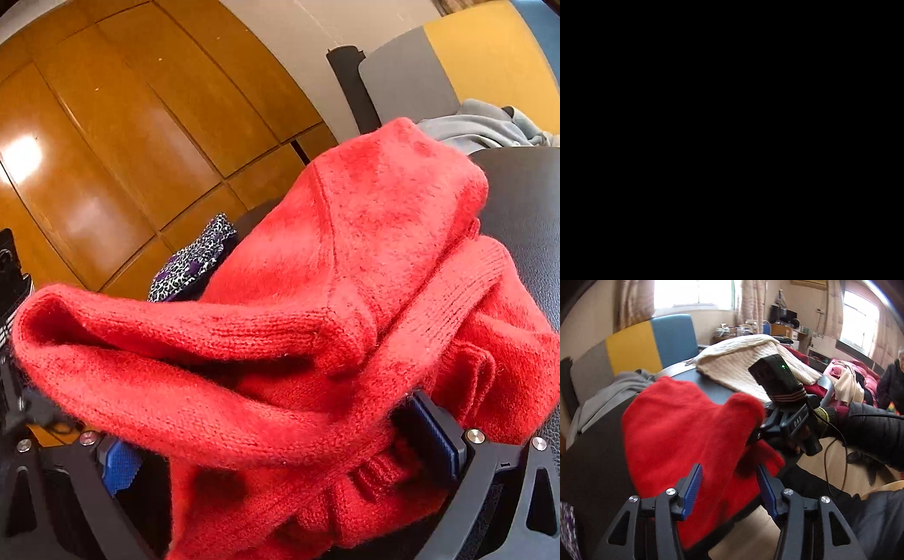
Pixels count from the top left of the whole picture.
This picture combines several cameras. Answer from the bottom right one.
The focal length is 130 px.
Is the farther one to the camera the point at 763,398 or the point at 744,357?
the point at 744,357

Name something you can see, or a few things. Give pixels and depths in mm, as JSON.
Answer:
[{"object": "dark desk", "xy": [714, 386], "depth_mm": 443}, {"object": "red sweater", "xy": [689, 435], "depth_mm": 221}]

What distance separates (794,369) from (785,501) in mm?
489

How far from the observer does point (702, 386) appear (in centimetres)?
43.8

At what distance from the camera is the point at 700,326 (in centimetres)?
96.8

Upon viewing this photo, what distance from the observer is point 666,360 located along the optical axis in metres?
0.820

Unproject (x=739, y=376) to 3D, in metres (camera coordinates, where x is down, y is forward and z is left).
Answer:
(-0.188, 0.444, -0.036)

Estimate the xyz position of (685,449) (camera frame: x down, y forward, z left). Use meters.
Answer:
(0.032, 0.205, 0.071)

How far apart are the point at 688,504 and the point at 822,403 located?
51.2cm

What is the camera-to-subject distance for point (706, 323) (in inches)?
42.18

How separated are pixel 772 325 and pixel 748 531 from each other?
2.276 m

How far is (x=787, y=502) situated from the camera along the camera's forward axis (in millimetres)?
67

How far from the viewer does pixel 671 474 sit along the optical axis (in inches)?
6.91

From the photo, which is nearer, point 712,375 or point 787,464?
point 787,464

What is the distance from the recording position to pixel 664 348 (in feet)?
2.496

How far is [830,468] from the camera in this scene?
782mm

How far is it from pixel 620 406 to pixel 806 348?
2.830 meters

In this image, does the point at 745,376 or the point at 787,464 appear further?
the point at 745,376
